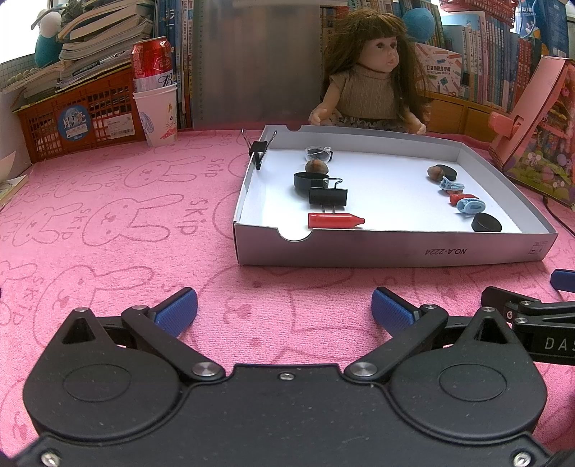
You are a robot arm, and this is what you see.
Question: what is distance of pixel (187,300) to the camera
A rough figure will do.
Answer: I'd say 13 centimeters.

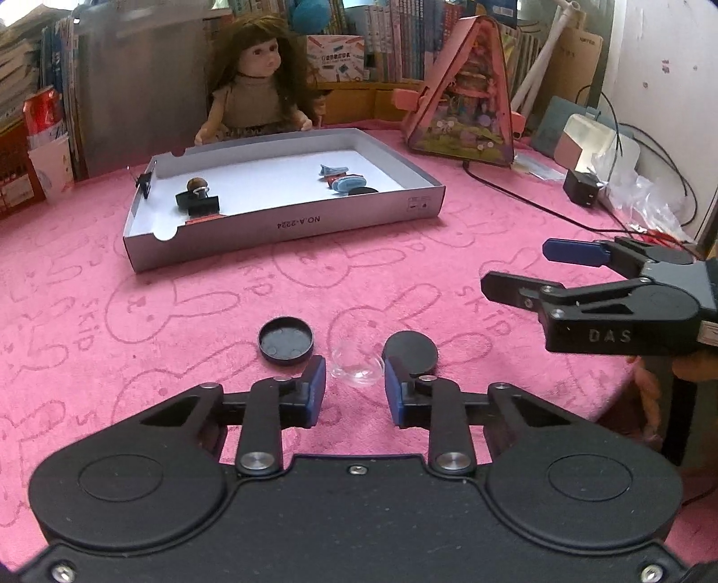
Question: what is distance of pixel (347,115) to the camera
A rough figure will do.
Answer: I'd say 59 centimeters.

